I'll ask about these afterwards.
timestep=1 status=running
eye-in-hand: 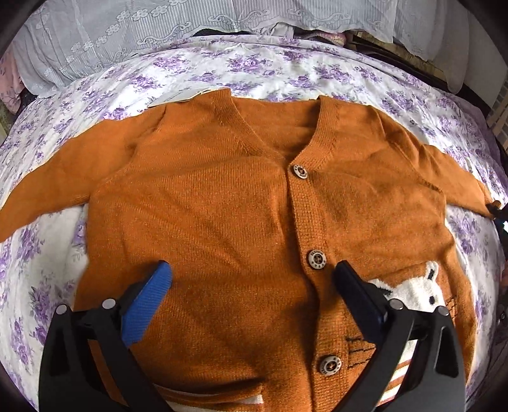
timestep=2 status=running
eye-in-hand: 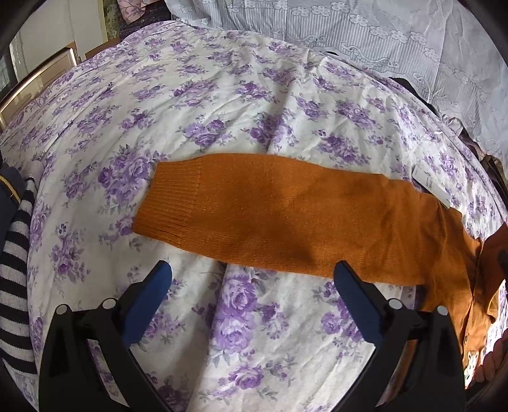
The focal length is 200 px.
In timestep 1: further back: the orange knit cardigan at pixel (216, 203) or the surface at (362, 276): The orange knit cardigan at pixel (216, 203).
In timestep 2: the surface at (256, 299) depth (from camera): 11.5 cm.
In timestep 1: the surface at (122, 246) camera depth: 10.2 cm.
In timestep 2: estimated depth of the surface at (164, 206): 14.0 cm.
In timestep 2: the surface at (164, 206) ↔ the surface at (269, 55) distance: 38.7 cm.
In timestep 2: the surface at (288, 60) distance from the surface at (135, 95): 29.9 cm.
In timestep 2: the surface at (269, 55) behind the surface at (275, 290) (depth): 21.1 cm.
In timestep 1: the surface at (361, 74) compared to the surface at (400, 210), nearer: The surface at (400, 210).
